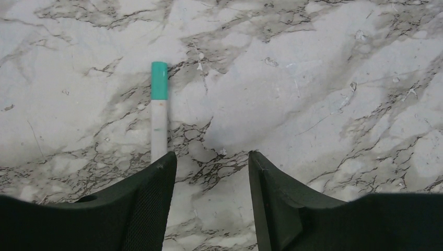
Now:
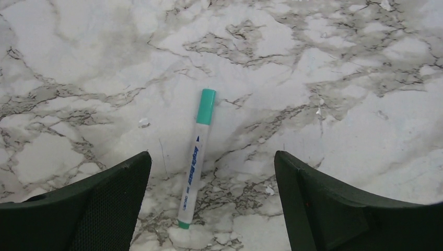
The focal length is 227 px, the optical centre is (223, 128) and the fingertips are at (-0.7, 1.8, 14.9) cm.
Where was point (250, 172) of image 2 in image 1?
[134, 142]
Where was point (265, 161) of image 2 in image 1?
[148, 128]
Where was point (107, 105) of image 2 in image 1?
out of view
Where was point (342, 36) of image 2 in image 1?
out of view
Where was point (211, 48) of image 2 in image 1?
[67, 13]
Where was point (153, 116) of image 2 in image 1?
[16, 97]
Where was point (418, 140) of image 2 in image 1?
[314, 84]
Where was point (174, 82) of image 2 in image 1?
[33, 56]
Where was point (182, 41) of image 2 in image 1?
[32, 8]
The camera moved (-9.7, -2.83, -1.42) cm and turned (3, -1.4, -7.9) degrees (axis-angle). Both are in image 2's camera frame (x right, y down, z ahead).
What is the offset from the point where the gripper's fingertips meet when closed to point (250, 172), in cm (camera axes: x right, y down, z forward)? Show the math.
Same point in image 1: (134, 142)
Lens distortion: small
Corrected for the turn = (134, 142) rotated by (-3, 1.4, 7.9) degrees = (138, 142)
Parallax in x = 138 - 250 = -112 px
Pixels from centre = 138 - 223 = -85 px
Depth = (focal length * move right - pixels from centre * move ahead) / parallax = (227 * (-9.7) - (-85) * (-1.42)) / (-112) = (-2201.9 - 120.7) / (-112) = -2322.6 / (-112) = 20.7 cm
Right of the camera = (x - centre x) * depth / focal length = (250 - 223) * 20.7 / 227 = 2.5 cm
Down from the camera = (y - centre y) * depth / focal length = (172 - 128) * 20.7 / 227 = 4.0 cm
From the fingertips = (right, down, depth) - fingertips = (2.5, 4.0, 20.7) - (-0.7, 1.8, 14.9) = (3.2, 2.2, 5.8) cm
Between the fingers? no
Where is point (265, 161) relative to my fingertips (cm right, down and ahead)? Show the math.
Same point in image 1: (148, 128)
Lens distortion: small
Corrected for the turn = (148, 128) rotated by (-3, 1.4, 7.9) degrees = (154, 130)
Parallax in x = 154 - 265 = -111 px
Pixels from centre = 154 - 223 = -69 px
Depth = (focal length * move right - pixels from centre * move ahead) / parallax = (227 * (-9.7) - (-69) * (-1.42)) / (-111) = (-2201.9 - 97.98) / (-111) = -2299.88 / (-111) = 20.7 cm
Right of the camera = (x - centre x) * depth / focal length = (265 - 223) * 20.7 / 227 = 3.8 cm
Down from the camera = (y - centre y) * depth / focal length = (161 - 128) * 20.7 / 227 = 3.0 cm
From the fingertips = (right, down, depth) - fingertips = (3.8, 3.0, 20.7) - (-0.7, 1.8, 14.9) = (4.5, 1.2, 5.8) cm
Between the fingers? no
